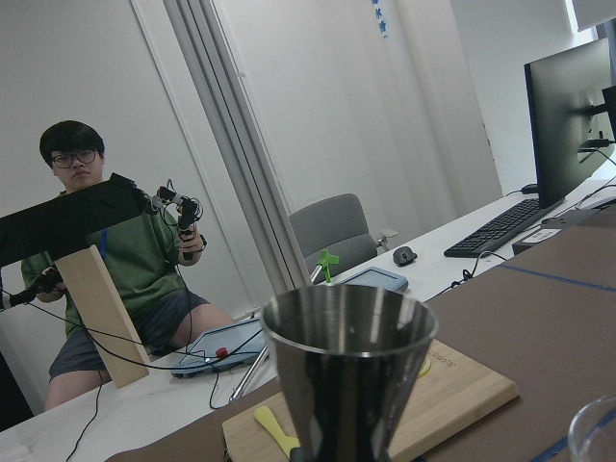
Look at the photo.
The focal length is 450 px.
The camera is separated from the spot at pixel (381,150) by 288.9 cm.
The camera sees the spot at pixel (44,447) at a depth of 105.7 cm.
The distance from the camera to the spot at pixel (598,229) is 86.2 cm.
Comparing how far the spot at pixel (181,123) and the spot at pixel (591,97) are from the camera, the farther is the spot at pixel (181,123).
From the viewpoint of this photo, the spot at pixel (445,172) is 269.9 cm away.
